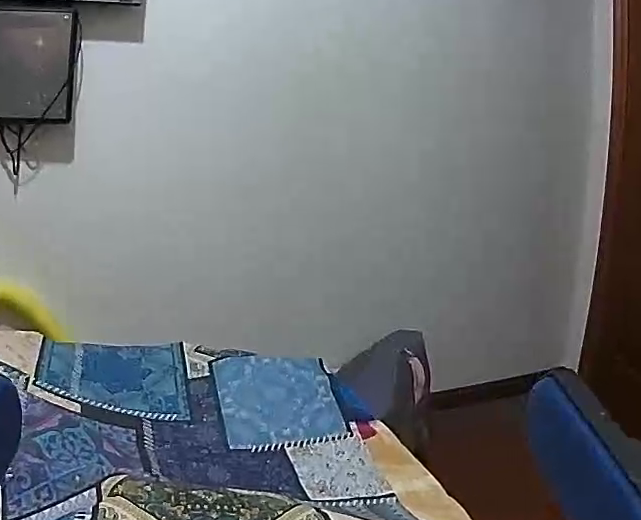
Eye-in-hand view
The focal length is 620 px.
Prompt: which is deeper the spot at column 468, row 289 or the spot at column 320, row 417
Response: The spot at column 468, row 289

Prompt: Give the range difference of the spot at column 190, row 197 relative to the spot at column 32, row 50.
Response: Around 1.1 feet

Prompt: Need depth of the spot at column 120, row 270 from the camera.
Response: Around 5.3 feet

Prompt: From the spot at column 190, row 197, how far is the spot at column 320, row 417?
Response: Around 2.9 feet

